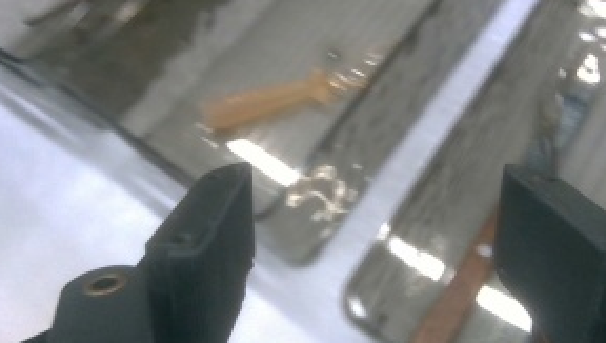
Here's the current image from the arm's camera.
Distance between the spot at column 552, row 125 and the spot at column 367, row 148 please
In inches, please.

4.4

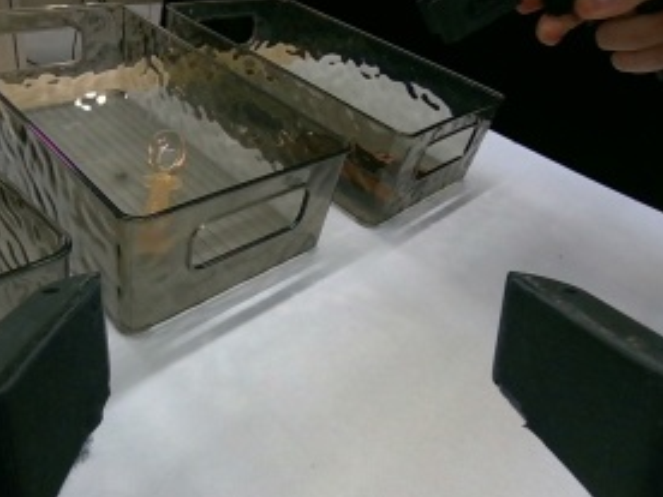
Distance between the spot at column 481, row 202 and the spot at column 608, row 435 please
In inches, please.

15.7

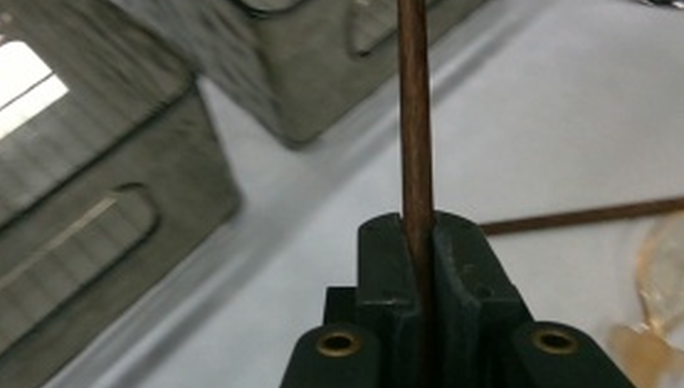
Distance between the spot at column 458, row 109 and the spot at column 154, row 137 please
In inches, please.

5.4

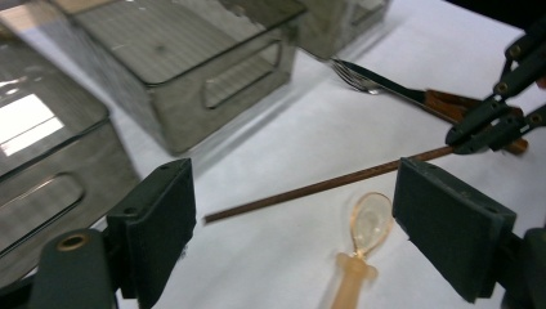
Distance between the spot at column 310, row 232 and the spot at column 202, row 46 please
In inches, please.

9.1

